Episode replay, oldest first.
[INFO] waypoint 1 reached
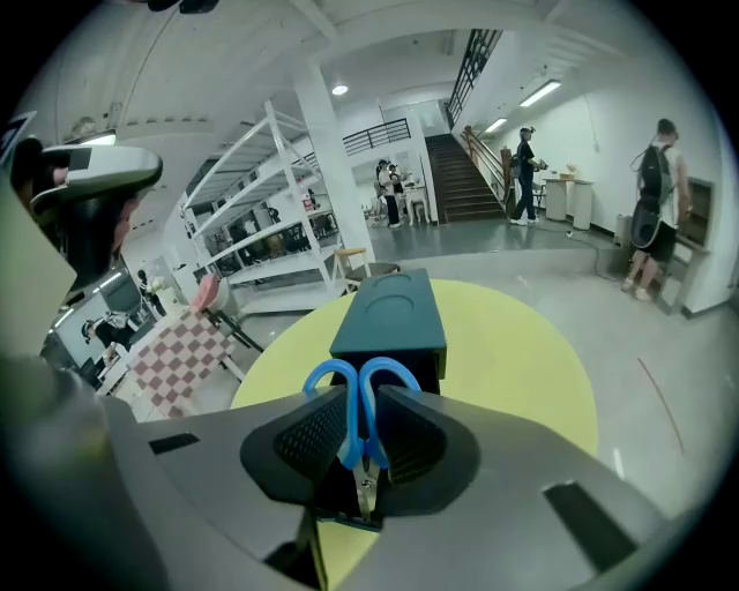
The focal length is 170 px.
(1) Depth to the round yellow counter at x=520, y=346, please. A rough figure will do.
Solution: Approximately 0.2 metres.
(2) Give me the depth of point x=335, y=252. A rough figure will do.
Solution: Roughly 1.3 metres.
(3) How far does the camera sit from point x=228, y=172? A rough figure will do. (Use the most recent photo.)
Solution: 1.4 metres, roughly.
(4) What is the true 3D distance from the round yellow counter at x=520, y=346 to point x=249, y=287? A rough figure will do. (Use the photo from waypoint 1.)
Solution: That's roughly 3.5 metres.
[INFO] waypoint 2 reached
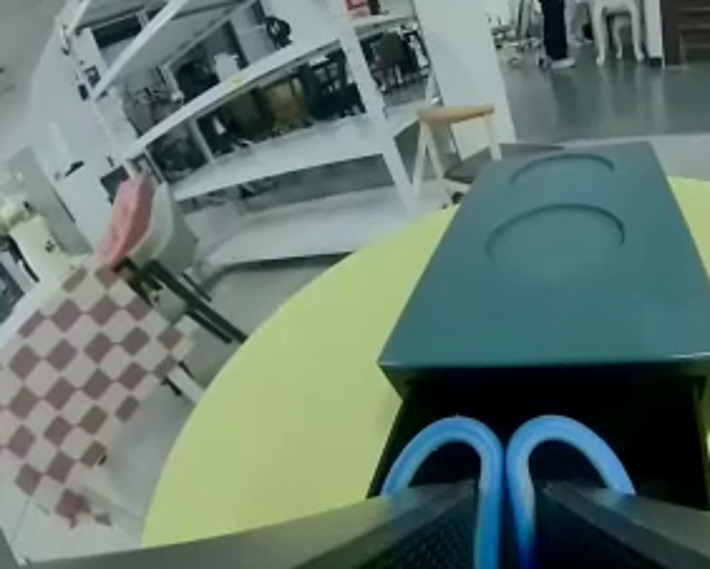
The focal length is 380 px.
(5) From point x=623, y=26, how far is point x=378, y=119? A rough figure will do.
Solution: That's roughly 3.0 metres.
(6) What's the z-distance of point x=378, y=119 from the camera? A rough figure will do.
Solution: I'd say 1.4 metres.
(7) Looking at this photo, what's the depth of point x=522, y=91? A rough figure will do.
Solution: Maybe 2.5 metres.
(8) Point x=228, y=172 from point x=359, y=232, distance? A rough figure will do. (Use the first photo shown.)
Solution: Approximately 1.6 metres.
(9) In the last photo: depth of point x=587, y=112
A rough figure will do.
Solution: The camera is 1.7 metres from point x=587, y=112.
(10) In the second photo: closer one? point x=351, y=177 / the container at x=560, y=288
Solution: The container at x=560, y=288.
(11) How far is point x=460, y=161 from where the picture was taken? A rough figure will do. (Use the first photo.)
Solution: I'd say 2.8 metres.
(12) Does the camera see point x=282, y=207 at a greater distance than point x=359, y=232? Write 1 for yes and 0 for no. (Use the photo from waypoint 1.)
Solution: 1
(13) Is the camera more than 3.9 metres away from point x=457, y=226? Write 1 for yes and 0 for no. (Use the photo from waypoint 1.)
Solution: 0
